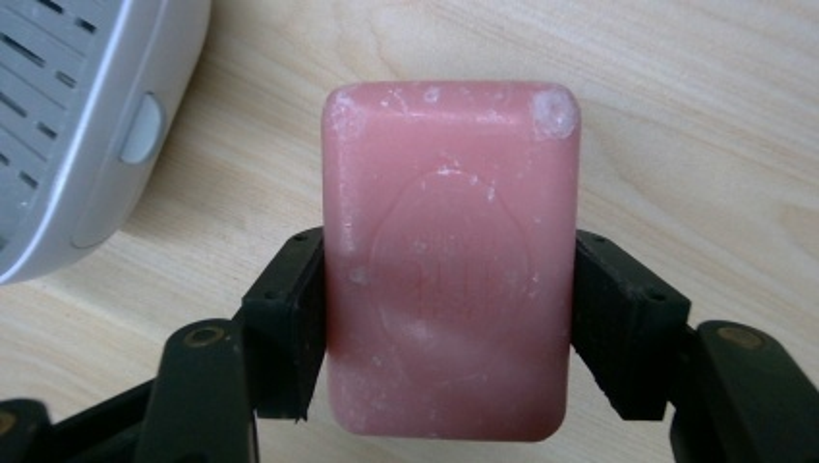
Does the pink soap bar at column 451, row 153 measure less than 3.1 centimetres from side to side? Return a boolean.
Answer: false
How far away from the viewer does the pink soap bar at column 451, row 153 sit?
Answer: The depth is 0.076 metres.
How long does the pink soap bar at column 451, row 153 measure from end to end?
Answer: Probably 0.068 metres.
